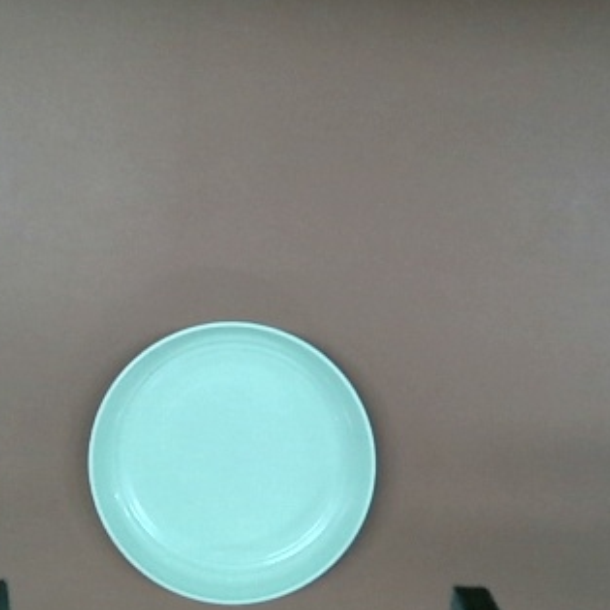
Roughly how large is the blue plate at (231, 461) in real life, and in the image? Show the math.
Physical size: about 19.8 cm
Opposite edges: (90, 462), (374, 462)
Size in the image = 374 - 90 = 284 px
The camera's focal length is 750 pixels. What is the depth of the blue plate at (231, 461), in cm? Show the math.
Depth = focal length * physical size / size in the image = 750 * 19.8 / 284 = 52.3 cm
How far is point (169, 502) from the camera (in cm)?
54.0
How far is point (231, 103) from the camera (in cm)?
53.0
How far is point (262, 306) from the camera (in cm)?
53.8
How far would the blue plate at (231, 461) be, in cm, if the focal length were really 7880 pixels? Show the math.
Depth = focal length * physical size / size in the image = 7880 * 19.8 / 284 = 549.4 cm
